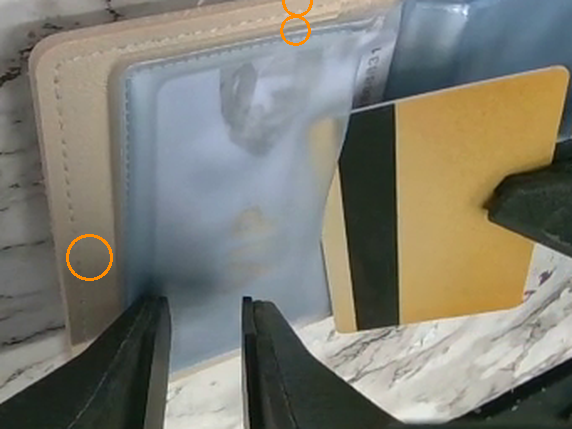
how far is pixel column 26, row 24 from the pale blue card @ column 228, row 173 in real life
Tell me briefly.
0.049 m or so.
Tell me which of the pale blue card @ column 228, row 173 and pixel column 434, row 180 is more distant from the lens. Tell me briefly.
That's pixel column 434, row 180.
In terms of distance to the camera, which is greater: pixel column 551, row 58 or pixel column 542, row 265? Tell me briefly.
It would be pixel column 542, row 265.
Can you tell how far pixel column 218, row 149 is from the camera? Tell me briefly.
I'd say 0.129 m.
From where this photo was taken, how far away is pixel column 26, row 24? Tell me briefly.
Roughly 0.100 m from the viewpoint.
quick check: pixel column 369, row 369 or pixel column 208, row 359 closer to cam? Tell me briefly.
Should be pixel column 208, row 359.
